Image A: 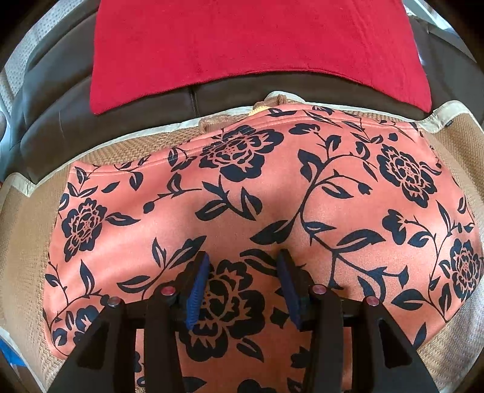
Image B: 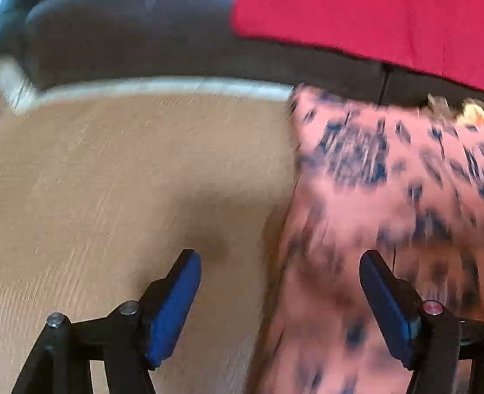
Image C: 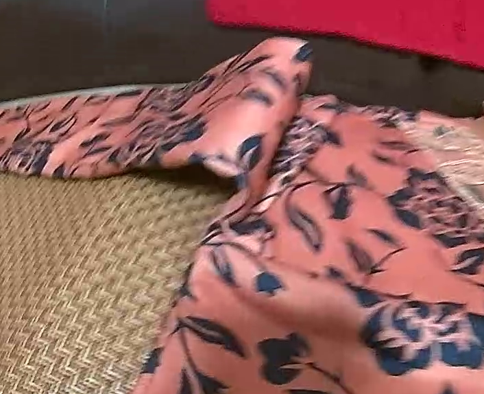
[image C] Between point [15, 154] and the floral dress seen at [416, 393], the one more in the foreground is the floral dress seen at [416, 393].
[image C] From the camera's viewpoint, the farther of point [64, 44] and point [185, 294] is point [64, 44].
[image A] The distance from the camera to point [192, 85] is 11.5 inches.
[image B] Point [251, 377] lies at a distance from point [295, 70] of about 15.0 inches.
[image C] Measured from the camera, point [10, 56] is 19.0 inches away.
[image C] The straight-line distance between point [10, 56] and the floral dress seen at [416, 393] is 22.8 inches.
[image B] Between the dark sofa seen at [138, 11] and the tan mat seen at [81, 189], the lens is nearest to the tan mat.
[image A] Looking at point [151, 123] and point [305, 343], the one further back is point [151, 123].
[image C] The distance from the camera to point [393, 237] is 9.2 inches.
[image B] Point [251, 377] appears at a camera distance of 5.2 inches.
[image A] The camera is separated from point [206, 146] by 7.7 inches.
